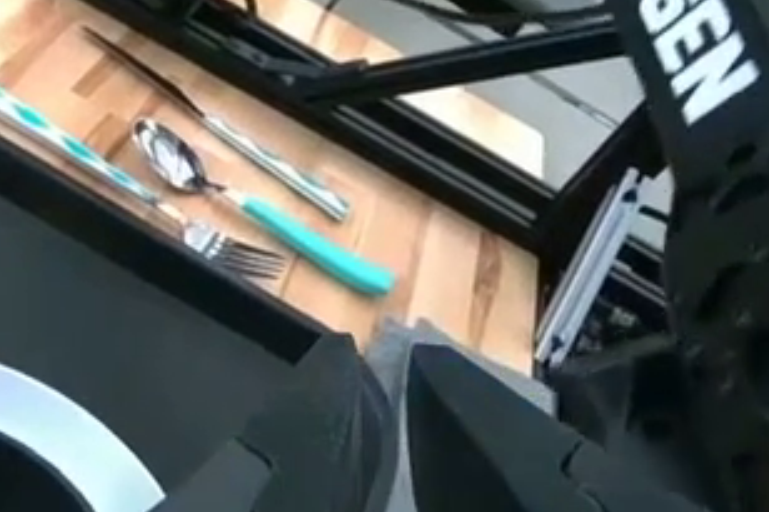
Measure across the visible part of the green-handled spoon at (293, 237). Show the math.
Real size ≈ 19.5 cm
Endpoints: (132, 133), (382, 294)
Size in pixels = √((382 − 132)² + (294 − 133)²) = 297 px
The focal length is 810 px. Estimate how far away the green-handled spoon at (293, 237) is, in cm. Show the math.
Distance from the camera = focal length × real size / size in pixels = 810 × 19.5 / 297 = 53.2 cm
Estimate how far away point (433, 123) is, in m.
0.68
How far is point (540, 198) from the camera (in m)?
0.67
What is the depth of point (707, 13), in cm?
17.2
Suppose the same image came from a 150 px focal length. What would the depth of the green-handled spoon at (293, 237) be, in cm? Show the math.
Distance from the camera = focal length × real size / size in pixels = 150 × 19.5 / 297 = 9.8 cm
